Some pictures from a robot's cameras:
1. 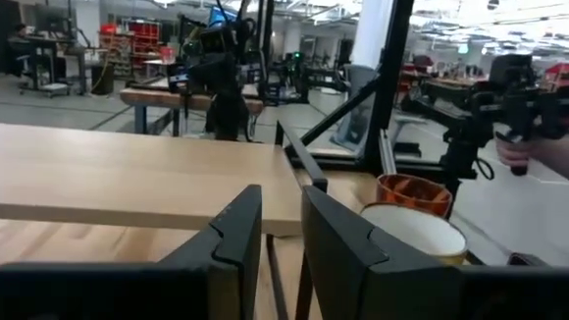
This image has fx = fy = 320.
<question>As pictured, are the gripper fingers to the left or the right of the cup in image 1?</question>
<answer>left</answer>
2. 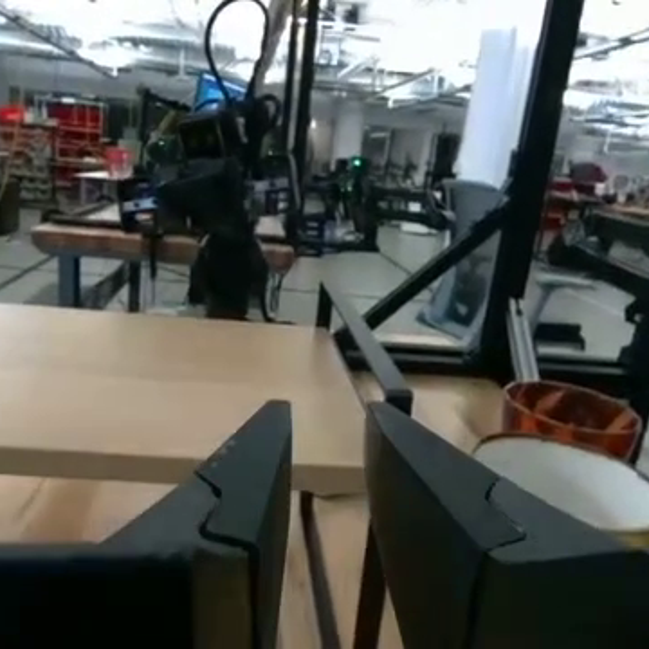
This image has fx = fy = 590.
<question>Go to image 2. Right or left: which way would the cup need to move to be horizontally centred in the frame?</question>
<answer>left</answer>
